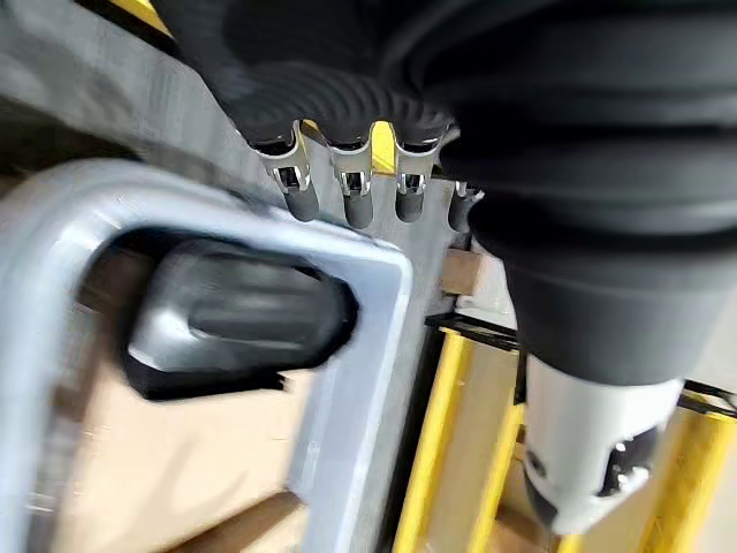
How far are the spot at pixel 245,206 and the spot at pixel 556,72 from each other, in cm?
22.6 cm
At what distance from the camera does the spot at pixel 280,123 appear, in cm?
9.9 cm
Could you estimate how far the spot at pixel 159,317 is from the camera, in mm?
258 mm
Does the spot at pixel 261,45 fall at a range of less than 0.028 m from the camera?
No
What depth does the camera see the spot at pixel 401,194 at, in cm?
17.6 cm
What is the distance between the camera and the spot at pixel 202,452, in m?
0.330 m
